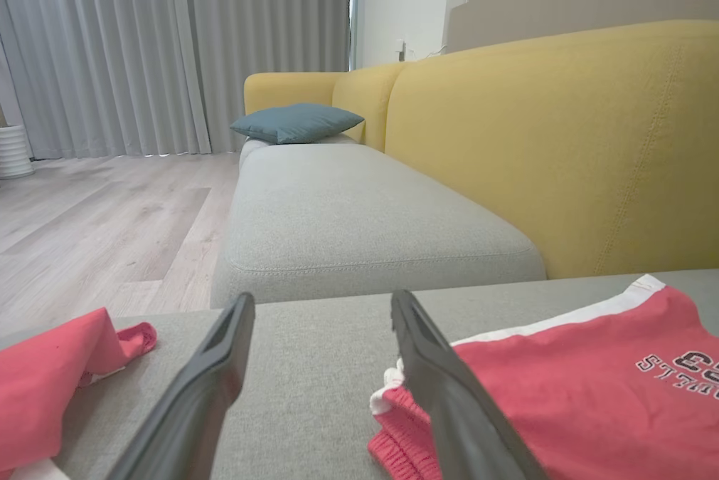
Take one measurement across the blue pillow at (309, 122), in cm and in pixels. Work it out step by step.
Physical span ≈ 65.1 cm
Opposite edges: (230, 126), (363, 120)
Span in the image = sqrt((363 - 230)^2 + (126 - 120)^2) = 133 px
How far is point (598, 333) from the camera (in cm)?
26.4
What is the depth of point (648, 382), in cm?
21.9
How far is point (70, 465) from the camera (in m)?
0.198
